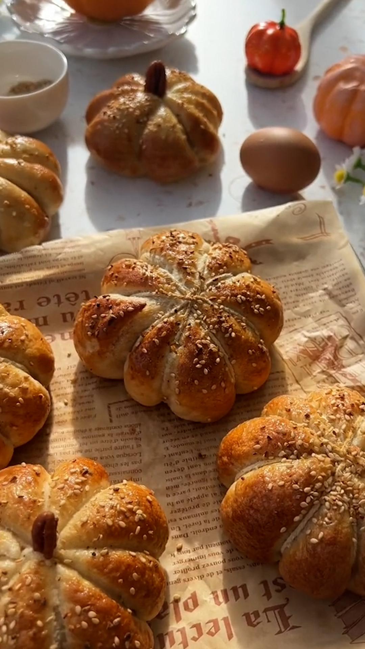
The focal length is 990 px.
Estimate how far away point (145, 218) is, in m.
0.65
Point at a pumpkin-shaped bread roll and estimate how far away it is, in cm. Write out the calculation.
Position in the image: (182, 325)
Endpoints: (75, 321), (280, 329)
Apparent size = √((280 - 75)² + (329 - 321)²) = 205 px
Real size ≈ 11.6 cm
Depth = focal length × real size / apparent size = 990 × 11.6 / 205 = 56.0 cm
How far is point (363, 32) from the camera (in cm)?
80.3
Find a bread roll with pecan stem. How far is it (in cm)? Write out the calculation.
Position in the image: (154, 124)
Endpoints: (86, 128), (220, 122)
Apparent size = √((220 - 86)² + (128 - 122)²) = 134 px
Real size ≈ 8.9 cm
Depth = focal length × real size / apparent size = 990 × 8.9 / 134 = 65.8 cm
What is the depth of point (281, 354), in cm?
58.7
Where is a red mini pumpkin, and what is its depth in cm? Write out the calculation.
Position in the image: (273, 47)
Endpoints: (265, 22), (280, 74)
Apparent size = √((280 - 265)² + (74 - 22)²) = 54 px
Real size ≈ 4.0 cm
Depth = focal length × real size / apparent size = 990 × 4.0 / 54 = 73.3 cm
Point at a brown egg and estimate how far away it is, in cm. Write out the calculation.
Position in the image: (281, 160)
Endpoints: (241, 149), (319, 169)
Apparent size = √((319 - 241)² + (169 - 149)²) = 81 px
Real size ≈ 5.2 cm
Depth = focal length × real size / apparent size = 990 × 5.2 / 81 = 63.6 cm
